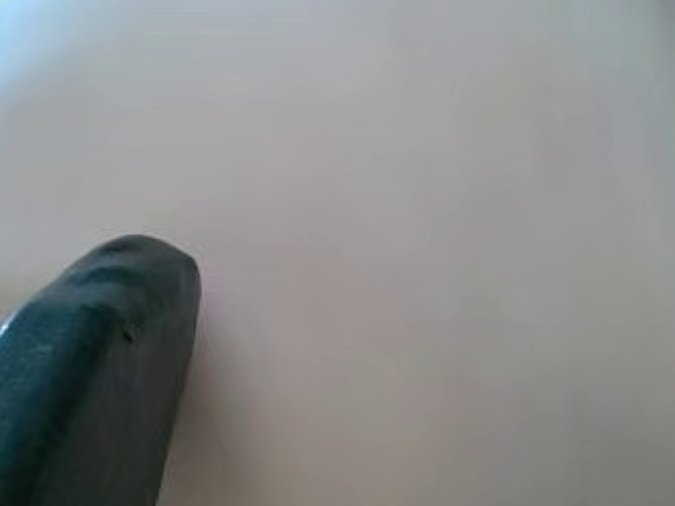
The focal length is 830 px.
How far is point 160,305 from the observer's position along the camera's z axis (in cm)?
8.6

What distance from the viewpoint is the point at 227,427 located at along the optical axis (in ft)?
0.31

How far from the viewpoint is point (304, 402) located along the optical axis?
10.1cm

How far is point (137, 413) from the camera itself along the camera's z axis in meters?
0.08

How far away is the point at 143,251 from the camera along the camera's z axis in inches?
3.55

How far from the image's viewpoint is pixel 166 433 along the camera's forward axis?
0.290ft

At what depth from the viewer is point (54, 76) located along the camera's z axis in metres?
0.12

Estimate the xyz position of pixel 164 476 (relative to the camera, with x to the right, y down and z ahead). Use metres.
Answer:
(-0.019, 0.024, 0.092)

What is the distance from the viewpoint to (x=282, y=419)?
0.10 m

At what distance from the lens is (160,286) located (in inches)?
3.42

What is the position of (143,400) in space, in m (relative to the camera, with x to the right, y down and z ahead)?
(-0.019, 0.014, 0.082)

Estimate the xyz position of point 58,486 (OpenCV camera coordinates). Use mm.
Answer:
(-21, 18, 65)
